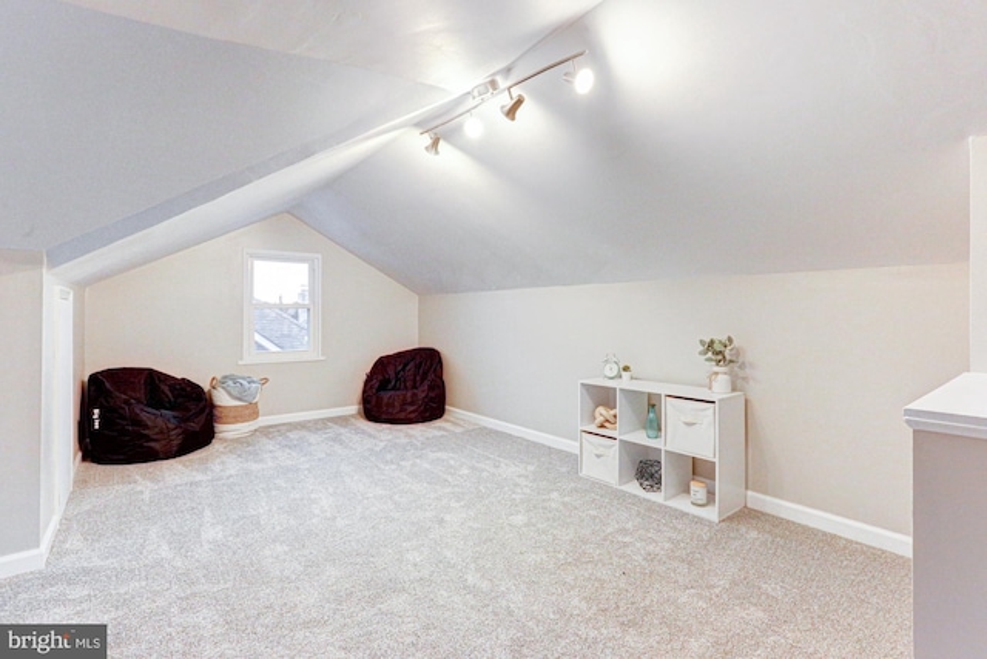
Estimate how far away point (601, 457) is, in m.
3.56
